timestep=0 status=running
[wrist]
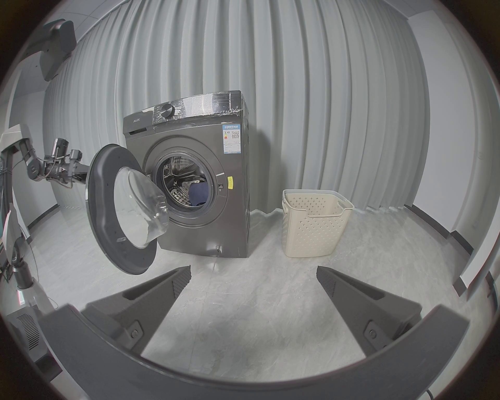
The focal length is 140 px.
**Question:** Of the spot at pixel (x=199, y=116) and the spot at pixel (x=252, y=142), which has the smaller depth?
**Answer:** The spot at pixel (x=199, y=116).

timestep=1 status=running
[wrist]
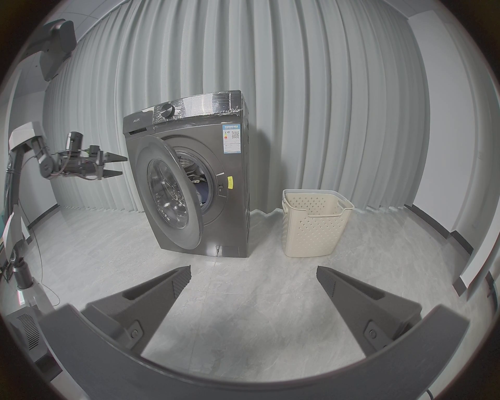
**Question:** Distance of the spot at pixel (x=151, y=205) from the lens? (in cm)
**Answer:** 59.2 cm.

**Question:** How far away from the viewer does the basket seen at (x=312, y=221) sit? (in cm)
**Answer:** 64.6 cm.

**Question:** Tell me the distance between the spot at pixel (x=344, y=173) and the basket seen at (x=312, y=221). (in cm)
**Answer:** 78.4 cm.

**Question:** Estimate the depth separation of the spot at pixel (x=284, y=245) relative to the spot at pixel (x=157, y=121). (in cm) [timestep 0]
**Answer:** 34.6 cm.

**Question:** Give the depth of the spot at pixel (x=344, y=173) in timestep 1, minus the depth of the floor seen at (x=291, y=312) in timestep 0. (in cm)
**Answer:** 60.2 cm.

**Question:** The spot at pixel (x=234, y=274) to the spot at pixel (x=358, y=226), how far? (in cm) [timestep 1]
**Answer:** 109.5 cm.

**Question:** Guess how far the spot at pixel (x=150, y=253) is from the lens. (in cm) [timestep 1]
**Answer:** 77.3 cm.

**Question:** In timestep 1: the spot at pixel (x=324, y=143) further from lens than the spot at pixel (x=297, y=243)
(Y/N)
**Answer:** Y.

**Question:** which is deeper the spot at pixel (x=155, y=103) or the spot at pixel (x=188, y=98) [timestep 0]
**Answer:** The spot at pixel (x=155, y=103).

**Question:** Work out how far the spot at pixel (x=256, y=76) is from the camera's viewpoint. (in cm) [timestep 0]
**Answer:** 79.4 cm.

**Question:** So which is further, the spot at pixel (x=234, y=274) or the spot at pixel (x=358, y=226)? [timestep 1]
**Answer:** The spot at pixel (x=358, y=226).

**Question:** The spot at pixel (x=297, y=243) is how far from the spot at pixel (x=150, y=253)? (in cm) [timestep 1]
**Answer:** 96.9 cm.

